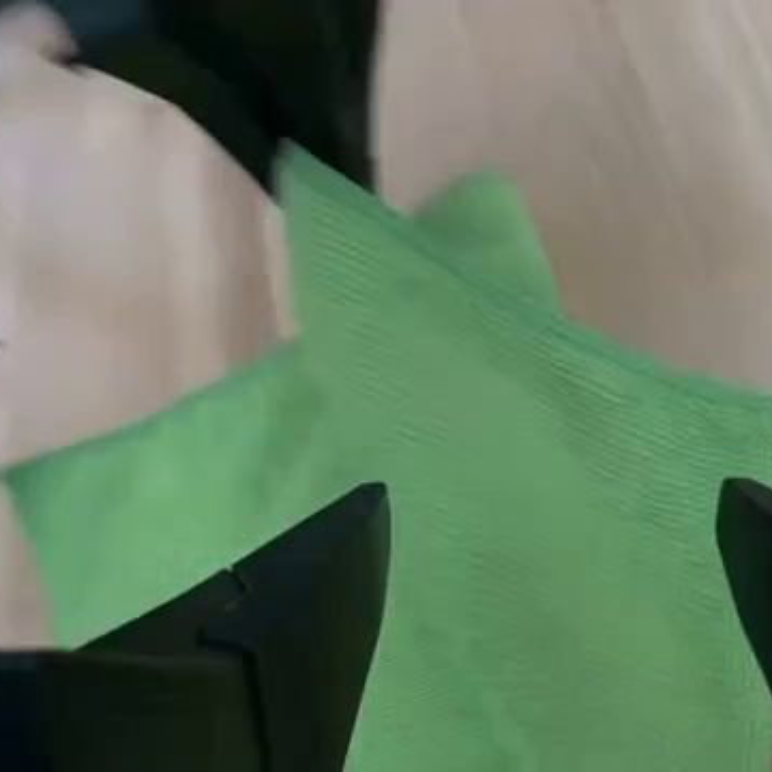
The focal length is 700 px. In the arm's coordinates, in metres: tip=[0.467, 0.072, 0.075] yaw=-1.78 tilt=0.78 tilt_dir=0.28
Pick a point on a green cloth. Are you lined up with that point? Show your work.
Green cloth: pixel (552, 451)
Spot straight below the gripper: (656, 549)
Gap right in the picture: about -0.025 m
Gap up in the picture: about 0.027 m
Picture right, in the arm's axes = (cos(yaw), sin(yaw)) = (cos(-1.78), sin(-1.78)) = (-0.208, -0.978)
Picture up, in the arm's axes = (-sin(yaw), cos(yaw)) = (0.978, -0.208)
Move = gap right * picture right + gap up * picture up = -0.025 * (-0.208, -0.978) + 0.027 * (0.978, -0.208) = (0.032, 0.019) m
Goal = tip + move = (0.467, 0.072) + (0.032, 0.019) = (0.499, 0.091) m
Distance to move = sqrt(0.032^2 + 0.019^2) = 0.037 m
Lined up (within 0.02 m)? 0.037 >= 0.02, so no
